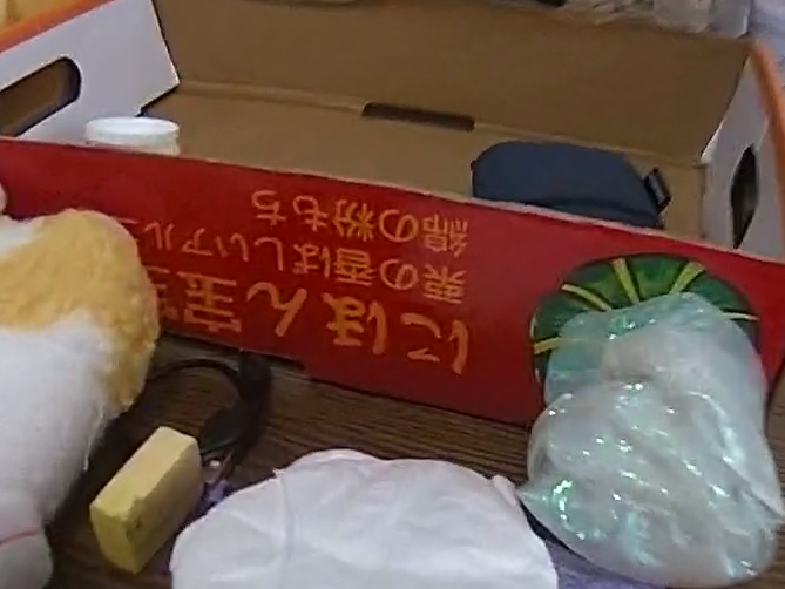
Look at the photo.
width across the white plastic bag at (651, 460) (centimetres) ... 5.3
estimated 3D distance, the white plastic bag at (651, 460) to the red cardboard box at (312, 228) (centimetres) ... 10.7
